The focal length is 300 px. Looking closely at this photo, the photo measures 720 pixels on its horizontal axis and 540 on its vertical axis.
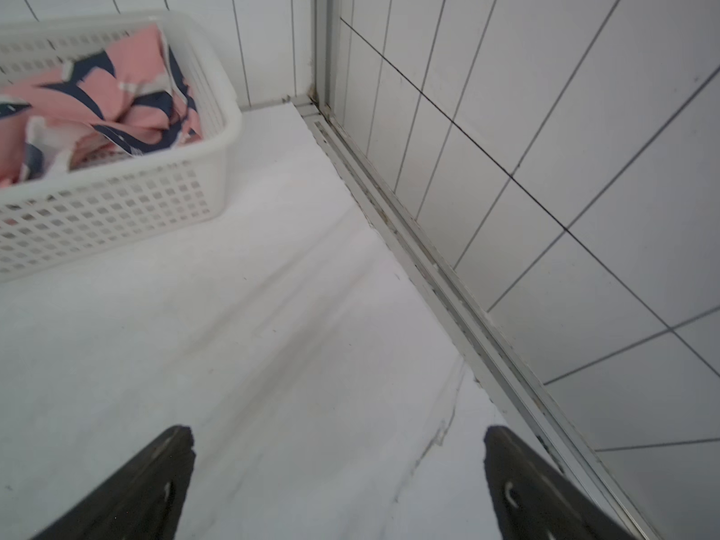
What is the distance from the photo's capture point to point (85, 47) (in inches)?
12.51

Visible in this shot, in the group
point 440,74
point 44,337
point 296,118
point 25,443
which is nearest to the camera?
point 25,443

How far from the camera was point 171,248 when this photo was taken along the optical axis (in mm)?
291

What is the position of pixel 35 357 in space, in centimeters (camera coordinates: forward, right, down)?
(22.5, -25.9, 6.5)

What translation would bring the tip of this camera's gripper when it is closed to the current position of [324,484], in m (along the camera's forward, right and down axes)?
(0.111, -0.020, 0.086)

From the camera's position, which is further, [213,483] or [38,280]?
[38,280]

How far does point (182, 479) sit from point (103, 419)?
187 millimetres

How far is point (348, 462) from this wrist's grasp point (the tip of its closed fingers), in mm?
142

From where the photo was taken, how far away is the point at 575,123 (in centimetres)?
22.1

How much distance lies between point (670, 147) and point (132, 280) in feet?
1.326

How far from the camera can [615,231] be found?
0.220m

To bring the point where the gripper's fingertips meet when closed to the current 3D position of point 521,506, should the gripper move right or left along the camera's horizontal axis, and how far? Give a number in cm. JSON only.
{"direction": "right", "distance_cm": 4.7}

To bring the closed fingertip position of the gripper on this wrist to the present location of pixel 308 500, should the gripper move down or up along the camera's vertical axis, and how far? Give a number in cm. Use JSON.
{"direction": "down", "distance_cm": 9.3}

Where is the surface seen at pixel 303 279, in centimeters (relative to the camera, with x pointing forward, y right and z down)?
(29.3, -5.6, 0.8)

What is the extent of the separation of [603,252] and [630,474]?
17.7cm

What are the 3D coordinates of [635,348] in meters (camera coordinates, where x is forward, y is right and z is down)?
(0.231, 0.199, 0.053)

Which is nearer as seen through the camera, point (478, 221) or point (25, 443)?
point (25, 443)

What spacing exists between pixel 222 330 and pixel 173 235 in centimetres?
11.8

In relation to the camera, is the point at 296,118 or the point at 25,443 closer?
the point at 25,443

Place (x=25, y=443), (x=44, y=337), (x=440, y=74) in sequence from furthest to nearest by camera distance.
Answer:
1. (x=440, y=74)
2. (x=44, y=337)
3. (x=25, y=443)

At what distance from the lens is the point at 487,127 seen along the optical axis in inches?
11.15

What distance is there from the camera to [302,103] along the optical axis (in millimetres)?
499

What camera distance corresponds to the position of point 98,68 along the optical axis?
31.6 centimetres

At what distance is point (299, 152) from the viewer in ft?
1.321

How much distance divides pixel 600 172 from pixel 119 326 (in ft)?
1.266

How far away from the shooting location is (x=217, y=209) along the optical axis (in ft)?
1.001

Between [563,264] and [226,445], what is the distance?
11.55 inches
